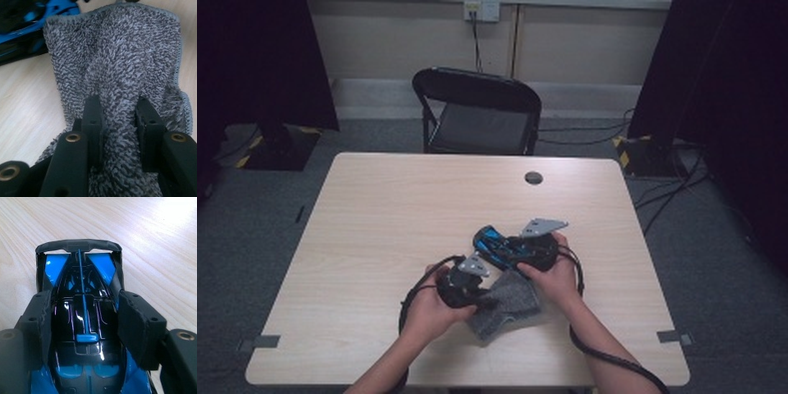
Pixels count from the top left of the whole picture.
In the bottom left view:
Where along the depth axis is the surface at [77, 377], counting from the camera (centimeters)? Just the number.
8
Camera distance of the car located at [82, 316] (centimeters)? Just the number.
9
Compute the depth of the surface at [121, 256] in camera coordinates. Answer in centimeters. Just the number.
14
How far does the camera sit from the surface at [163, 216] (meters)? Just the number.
0.25
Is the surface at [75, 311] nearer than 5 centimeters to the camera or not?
No.
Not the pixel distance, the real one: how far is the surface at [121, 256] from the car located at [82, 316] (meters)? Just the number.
0.07
